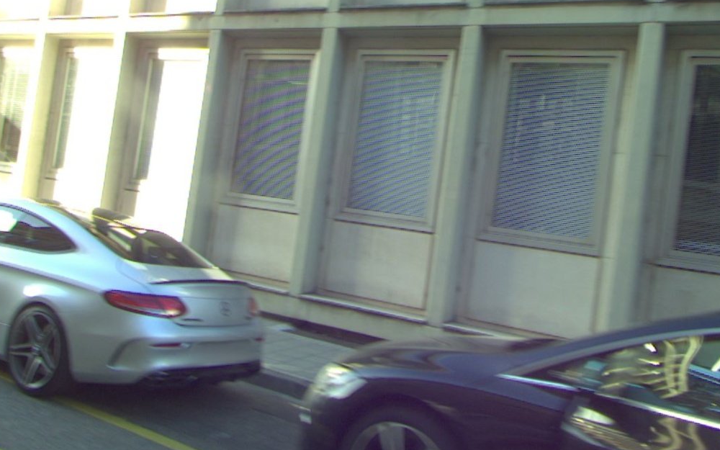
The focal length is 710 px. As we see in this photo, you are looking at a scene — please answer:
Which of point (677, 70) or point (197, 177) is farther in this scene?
point (197, 177)

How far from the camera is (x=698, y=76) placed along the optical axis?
324 inches

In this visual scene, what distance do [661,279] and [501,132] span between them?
2.35 meters

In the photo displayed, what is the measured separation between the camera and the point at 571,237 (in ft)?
27.2

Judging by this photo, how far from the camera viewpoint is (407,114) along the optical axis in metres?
9.24

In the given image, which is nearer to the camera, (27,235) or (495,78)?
(27,235)

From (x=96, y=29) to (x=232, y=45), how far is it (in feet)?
8.81

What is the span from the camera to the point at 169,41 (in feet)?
35.9

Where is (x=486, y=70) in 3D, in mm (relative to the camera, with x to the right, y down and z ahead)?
(1523, -1815, 8724)

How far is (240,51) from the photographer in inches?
412

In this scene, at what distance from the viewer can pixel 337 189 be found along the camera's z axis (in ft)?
31.5

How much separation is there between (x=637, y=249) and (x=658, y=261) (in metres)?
0.40

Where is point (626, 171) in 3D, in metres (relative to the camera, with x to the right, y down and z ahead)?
(2.91, -0.58, 8.04)

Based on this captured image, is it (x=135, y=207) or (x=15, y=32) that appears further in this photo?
(x=15, y=32)

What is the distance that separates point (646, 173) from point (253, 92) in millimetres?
5517

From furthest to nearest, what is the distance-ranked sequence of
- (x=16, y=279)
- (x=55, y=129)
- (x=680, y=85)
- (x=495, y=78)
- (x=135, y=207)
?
(x=55, y=129)
(x=135, y=207)
(x=495, y=78)
(x=680, y=85)
(x=16, y=279)

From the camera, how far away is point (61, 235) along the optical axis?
5.46 meters

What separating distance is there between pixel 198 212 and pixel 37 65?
4440 mm

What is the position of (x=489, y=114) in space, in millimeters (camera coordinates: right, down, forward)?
(1563, -1291, 8736)

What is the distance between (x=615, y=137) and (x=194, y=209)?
18.7ft

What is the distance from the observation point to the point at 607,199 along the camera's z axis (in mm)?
8091

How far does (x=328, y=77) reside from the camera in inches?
368

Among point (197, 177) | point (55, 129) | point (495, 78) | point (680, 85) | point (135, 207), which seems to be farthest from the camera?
point (55, 129)
